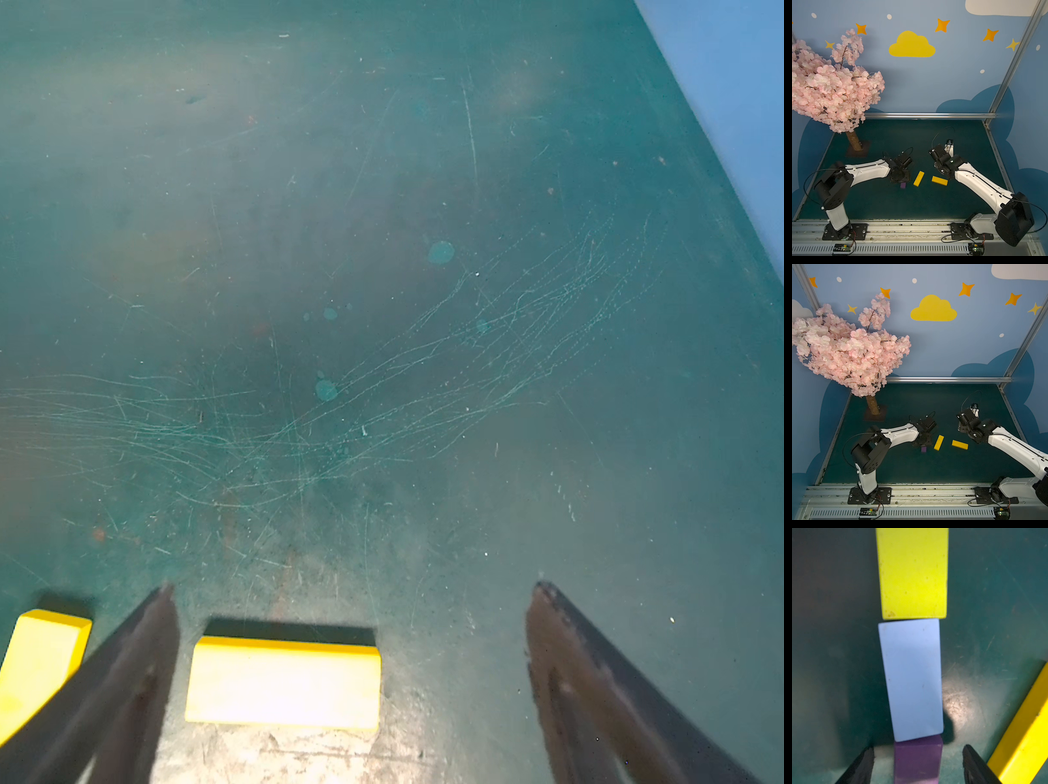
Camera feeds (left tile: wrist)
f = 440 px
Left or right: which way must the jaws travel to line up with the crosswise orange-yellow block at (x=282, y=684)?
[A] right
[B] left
B
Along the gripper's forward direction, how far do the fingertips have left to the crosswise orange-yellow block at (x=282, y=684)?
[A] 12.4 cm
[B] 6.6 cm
B
